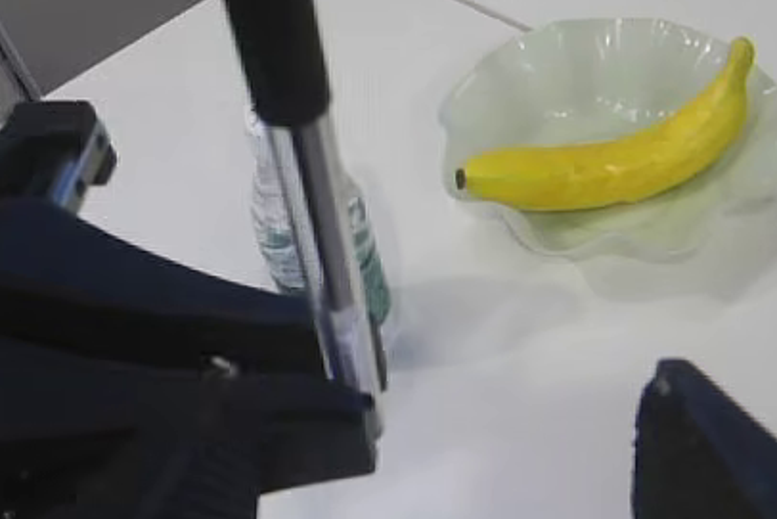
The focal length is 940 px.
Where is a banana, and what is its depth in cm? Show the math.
Pixel: (619, 152)
Endpoints: (501, 204), (746, 95)
Size in the image = sqrt((746 - 501)^2 + (204 - 95)^2) = 268 px
True size: about 16.8 cm
Distance from the camera = focal length * true size / size in the image = 940 * 16.8 / 268 = 58.9 cm
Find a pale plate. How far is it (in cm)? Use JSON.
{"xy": [502, 92], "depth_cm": 65.3}
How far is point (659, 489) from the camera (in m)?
0.107
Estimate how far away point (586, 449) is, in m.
0.498
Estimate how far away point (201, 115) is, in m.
0.746
